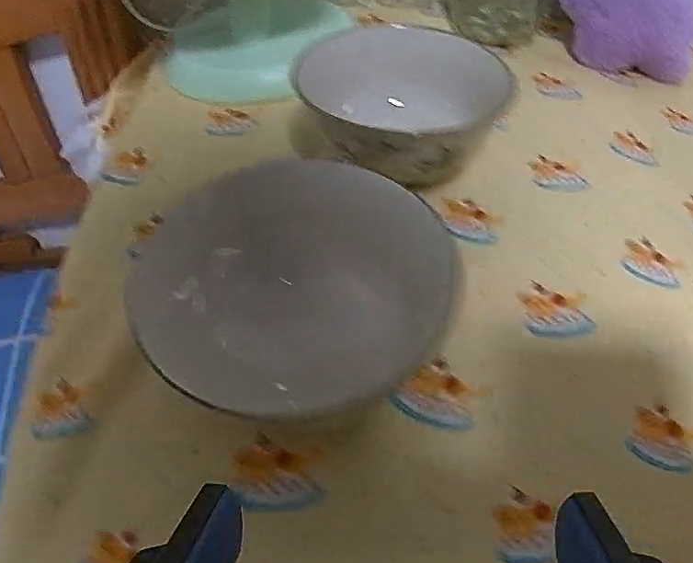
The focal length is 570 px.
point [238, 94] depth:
41.2 centimetres
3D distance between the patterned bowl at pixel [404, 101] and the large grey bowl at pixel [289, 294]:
16.9 centimetres
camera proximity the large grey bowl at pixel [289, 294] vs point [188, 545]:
point [188, 545]
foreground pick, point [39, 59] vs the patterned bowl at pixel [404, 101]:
the patterned bowl at pixel [404, 101]
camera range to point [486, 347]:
27.2 centimetres
